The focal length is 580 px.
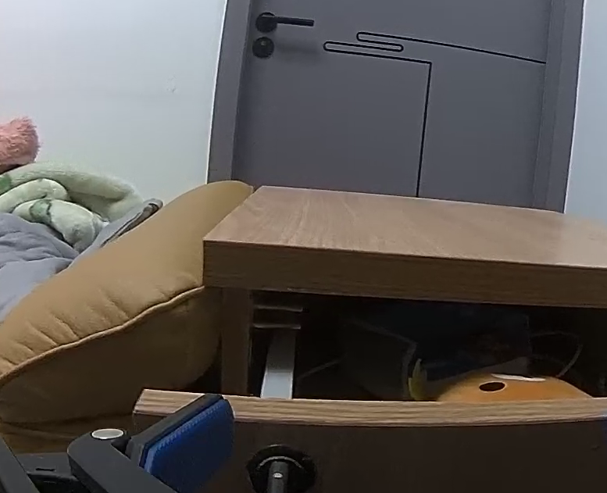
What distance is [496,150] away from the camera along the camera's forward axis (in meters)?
1.500

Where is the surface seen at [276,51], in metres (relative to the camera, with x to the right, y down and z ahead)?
(-0.080, -0.485, 1.415)

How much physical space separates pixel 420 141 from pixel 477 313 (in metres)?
1.083

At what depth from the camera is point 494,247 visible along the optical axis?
35.1 centimetres

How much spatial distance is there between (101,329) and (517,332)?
1.103 ft

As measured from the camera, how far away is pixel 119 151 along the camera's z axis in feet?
4.534

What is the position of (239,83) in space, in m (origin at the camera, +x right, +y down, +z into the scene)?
(-0.163, -0.386, 1.359)

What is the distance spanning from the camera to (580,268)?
30.7 centimetres

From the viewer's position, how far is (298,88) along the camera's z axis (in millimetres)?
1435

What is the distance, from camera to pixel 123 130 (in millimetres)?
1373

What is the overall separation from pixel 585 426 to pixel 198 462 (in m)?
0.135

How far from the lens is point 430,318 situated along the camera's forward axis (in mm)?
454

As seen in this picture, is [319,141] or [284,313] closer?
[284,313]

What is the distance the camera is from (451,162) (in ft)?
4.915

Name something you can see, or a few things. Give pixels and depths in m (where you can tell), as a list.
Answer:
- tan cushion [99, 309]: 0.305 m
- dark ring handle [280, 482]

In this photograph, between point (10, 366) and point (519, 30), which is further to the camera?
point (519, 30)

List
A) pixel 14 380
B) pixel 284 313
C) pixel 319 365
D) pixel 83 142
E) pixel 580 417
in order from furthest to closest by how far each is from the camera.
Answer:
pixel 83 142
pixel 319 365
pixel 284 313
pixel 14 380
pixel 580 417

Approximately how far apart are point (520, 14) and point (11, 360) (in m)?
1.528
